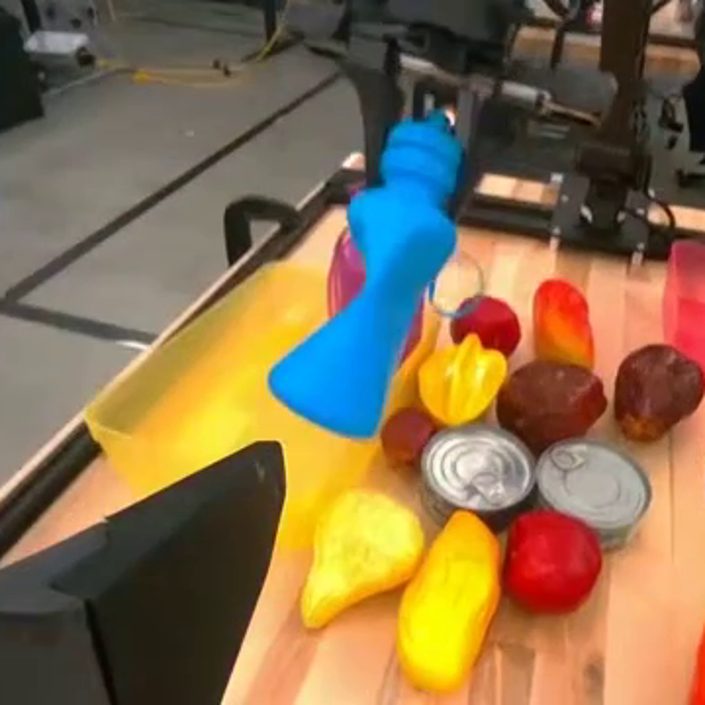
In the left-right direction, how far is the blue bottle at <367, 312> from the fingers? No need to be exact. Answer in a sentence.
The TCP must translate sideways to align with the blue bottle at <367, 312>, by 5 centimeters left.
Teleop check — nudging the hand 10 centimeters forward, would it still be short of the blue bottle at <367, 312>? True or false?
true
